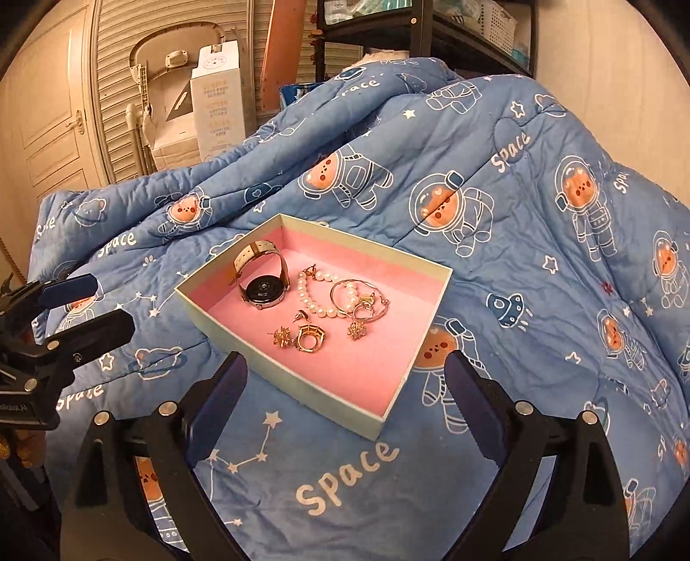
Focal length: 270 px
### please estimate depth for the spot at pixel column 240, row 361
0.100 m

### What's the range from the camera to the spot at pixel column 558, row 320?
0.228 m

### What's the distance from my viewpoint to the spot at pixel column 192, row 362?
0.197 m

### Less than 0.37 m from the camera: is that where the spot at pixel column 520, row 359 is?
yes

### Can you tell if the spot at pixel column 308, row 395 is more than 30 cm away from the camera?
no

